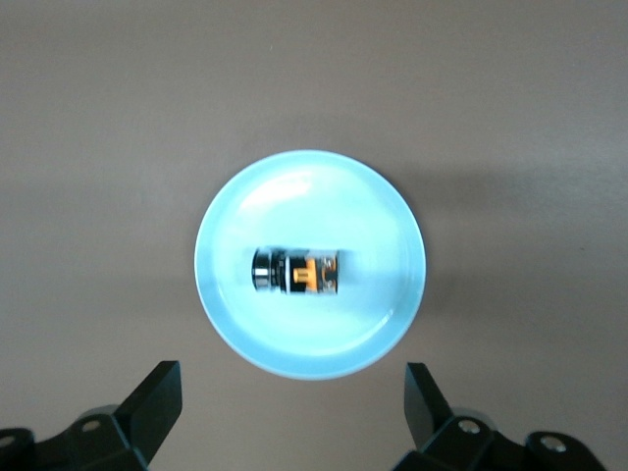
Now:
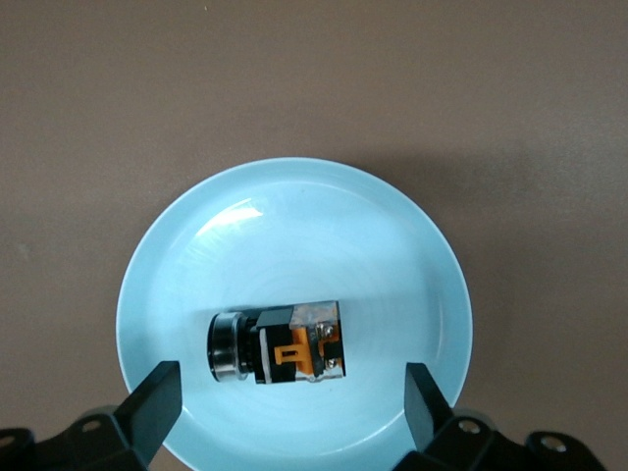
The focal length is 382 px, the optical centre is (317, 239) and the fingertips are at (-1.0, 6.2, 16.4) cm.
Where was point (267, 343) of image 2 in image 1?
[289, 267]
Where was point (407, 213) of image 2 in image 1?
[394, 200]
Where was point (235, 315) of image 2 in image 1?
[270, 248]
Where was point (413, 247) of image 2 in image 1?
[394, 222]
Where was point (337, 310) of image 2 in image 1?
[337, 253]
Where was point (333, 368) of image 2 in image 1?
[329, 287]
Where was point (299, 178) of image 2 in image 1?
[323, 165]
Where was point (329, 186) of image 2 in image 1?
[343, 173]
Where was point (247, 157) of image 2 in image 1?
[289, 148]
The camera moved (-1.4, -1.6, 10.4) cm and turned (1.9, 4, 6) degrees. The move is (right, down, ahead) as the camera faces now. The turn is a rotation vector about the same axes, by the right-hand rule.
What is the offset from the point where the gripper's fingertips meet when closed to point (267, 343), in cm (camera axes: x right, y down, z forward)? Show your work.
Match in image 1: (289, 267)
Lens distortion: small
With the camera's turn undone = (289, 267) rotated by (-1.9, -4, -6) degrees = (266, 284)
Parallax in y = 284 − 343 = -59 px
Pixels from centre = 284 − 239 = 45 px
Depth = (focal length × move down − pixels from centre × move ahead) ÷ parallax = (382 × (-1.6) − 45 × 10.4) ÷ (-59) = (-611.2 − 468) ÷ (-59) = -1079.2 ÷ (-59) = 18.3 cm
Right of the camera = (x − centre x) × depth ÷ focal length = (267 − 317) × 18.3 ÷ 382 = -2.4 cm
Down from the camera = (y − centre y) × depth ÷ focal length = (343 − 239) × 18.3 ÷ 382 = 5.0 cm
From the fingertips = (right, down, depth) − fingertips = (-2.4, 5.0, 18.3) − (-1.0, 6.2, 16.4) = (-1.4, -1.2, 1.9) cm
Between the fingers? no
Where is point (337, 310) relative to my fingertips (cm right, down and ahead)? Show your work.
Match in image 1: (337, 253)
Lens distortion: small
With the camera's turn undone = (337, 253) rotated by (-1.9, -4, -6) degrees = (312, 265)
Parallax in y = 265 − 310 = -45 px
Pixels from centre = 265 − 239 = 26 px
Depth = (focal length × move down − pixels from centre × move ahead) ÷ parallax = (382 × (-1.6) − 26 × 10.4) ÷ (-45) = (-611.2 − 270.4) ÷ (-45) = -881.6 ÷ (-45) = 19.6 cm
Right of the camera = (x − centre x) × depth ÷ focal length = (337 − 317) × 19.6 ÷ 382 = 1.0 cm
Down from the camera = (y − centre y) × depth ÷ focal length = (310 − 239) × 19.6 ÷ 382 = 3.6 cm
From the fingertips = (right, down, depth) − fingertips = (1.0, 3.6, 19.6) − (-1.0, 6.2, 16.4) = (2.0, -2.6, 3.2) cm
Between the fingers? no
